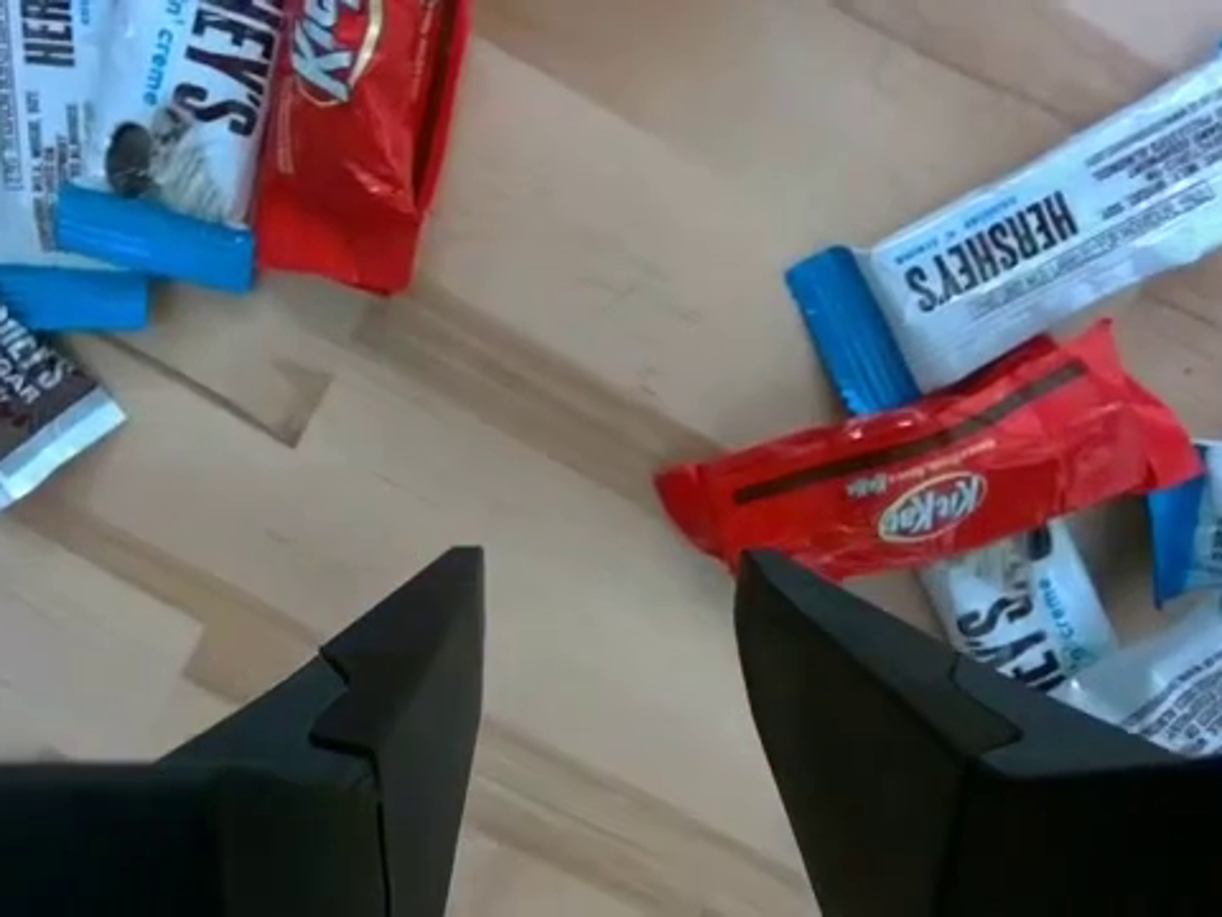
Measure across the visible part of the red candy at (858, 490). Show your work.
Real size: about 8.4 cm
Opposite edges: (693, 544), (1153, 396)
Size in the image = sqrt((1153 - 693)^2 + (544 - 396)^2) = 483 px
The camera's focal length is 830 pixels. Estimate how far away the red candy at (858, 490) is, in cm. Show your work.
Distance = focal length * real size / size in the image = 830 * 8.4 / 483 = 14.4 cm
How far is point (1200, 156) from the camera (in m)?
0.143
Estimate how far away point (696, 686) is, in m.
0.173
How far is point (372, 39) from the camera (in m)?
0.135
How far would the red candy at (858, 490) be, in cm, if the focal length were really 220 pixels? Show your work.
Distance = focal length * real size / size in the image = 220 * 8.4 / 483 = 3.8 cm
